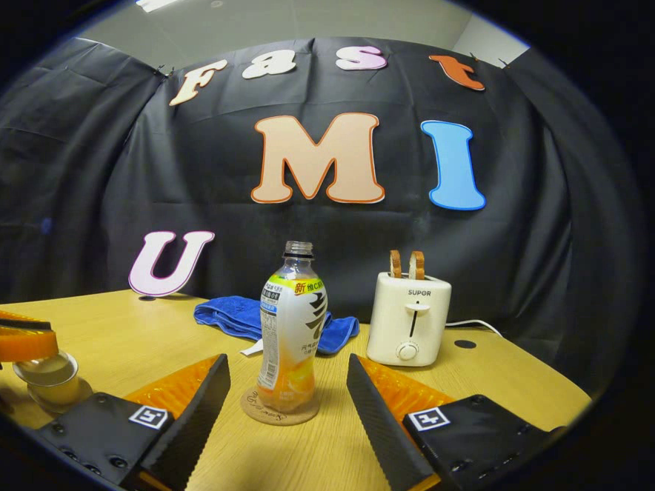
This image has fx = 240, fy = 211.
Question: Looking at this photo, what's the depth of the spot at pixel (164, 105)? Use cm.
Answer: about 81.5 cm

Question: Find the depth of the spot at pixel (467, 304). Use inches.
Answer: about 24.9 in

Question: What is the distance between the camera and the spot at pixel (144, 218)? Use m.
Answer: about 0.794 m

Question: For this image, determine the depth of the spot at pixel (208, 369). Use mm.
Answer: about 105 mm

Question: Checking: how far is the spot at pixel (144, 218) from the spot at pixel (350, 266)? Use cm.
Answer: about 88.0 cm

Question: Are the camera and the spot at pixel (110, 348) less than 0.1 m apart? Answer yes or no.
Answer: no

